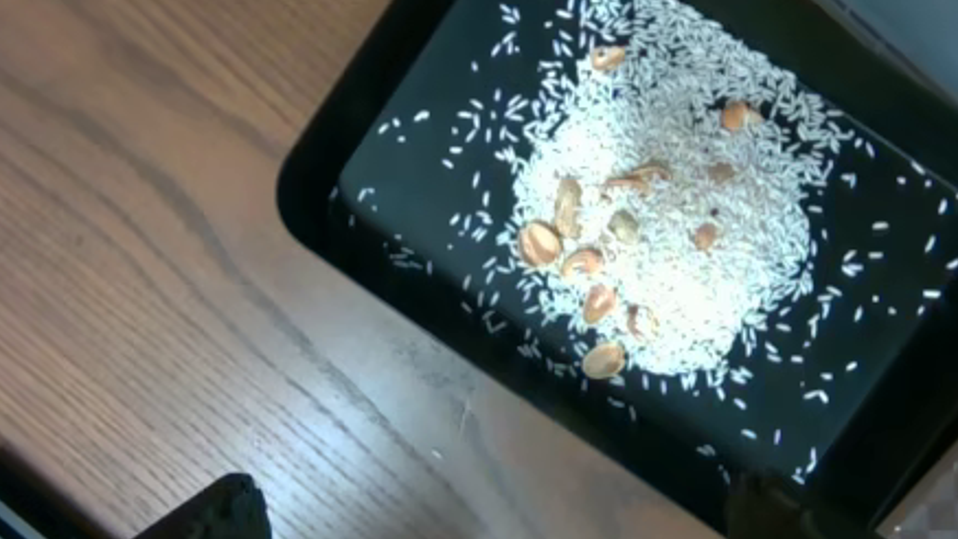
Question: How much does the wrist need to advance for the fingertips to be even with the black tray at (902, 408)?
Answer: 0.168 m

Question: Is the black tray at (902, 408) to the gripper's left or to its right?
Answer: right

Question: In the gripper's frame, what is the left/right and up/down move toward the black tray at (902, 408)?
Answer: right 0.173 m / down 0.114 m

